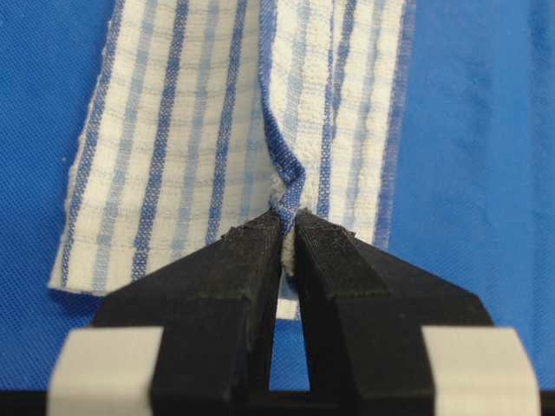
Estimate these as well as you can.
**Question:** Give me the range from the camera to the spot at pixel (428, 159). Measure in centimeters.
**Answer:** 24.0 centimeters

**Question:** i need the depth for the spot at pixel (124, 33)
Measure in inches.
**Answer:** 9.3 inches

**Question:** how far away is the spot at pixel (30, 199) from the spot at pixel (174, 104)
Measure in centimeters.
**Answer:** 6.9 centimeters

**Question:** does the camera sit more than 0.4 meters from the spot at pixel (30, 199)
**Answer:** nope

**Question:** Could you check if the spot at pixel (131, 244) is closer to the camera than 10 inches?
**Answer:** yep

